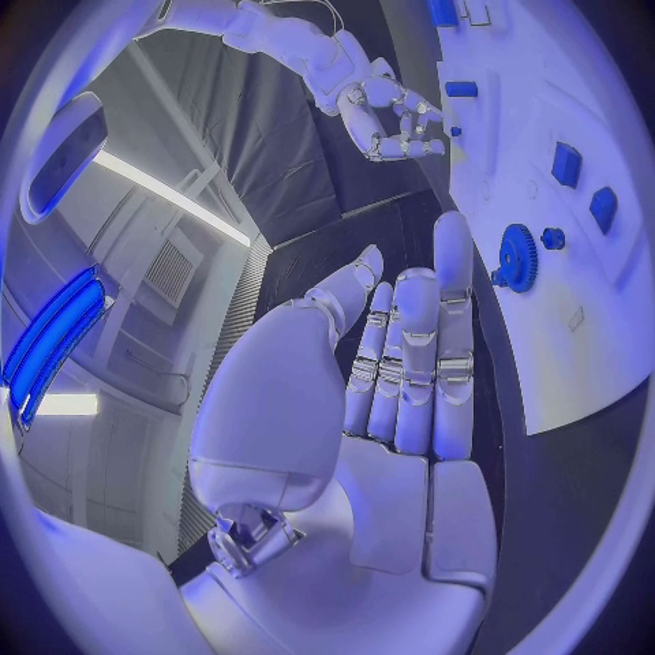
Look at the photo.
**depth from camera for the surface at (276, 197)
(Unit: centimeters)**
110 centimeters

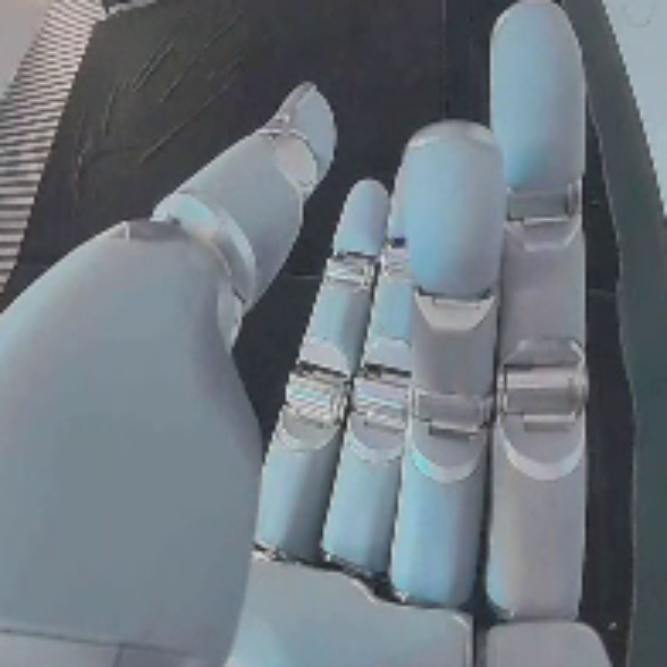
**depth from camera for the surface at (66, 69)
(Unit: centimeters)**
121 centimeters

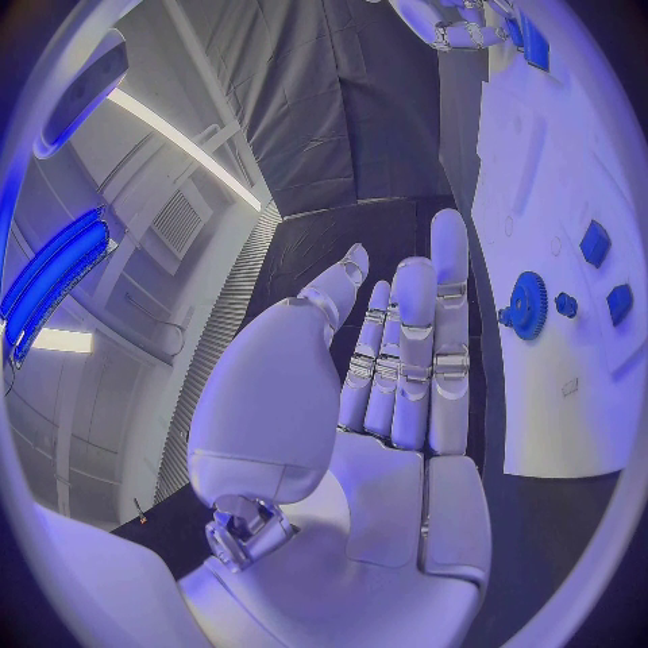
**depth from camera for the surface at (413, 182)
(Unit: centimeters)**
93 centimeters

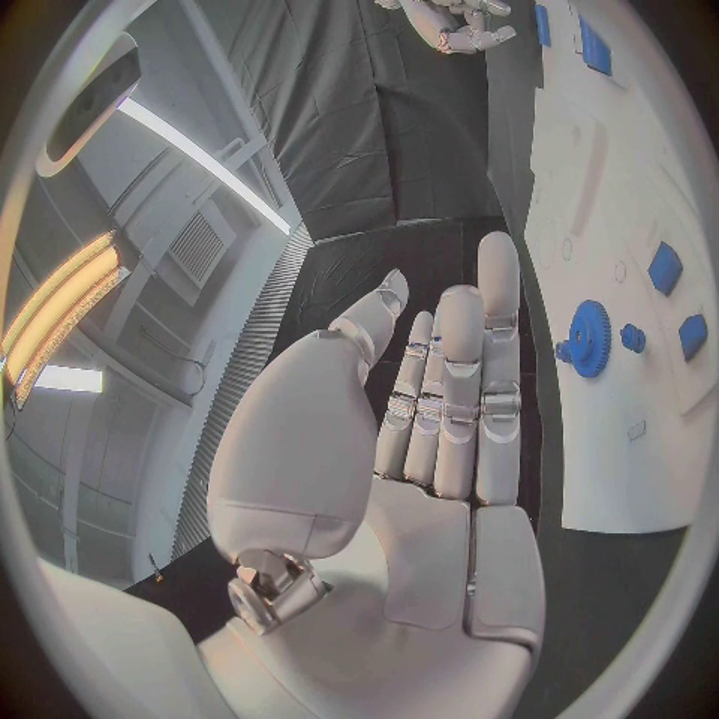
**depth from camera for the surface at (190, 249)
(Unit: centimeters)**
128 centimeters

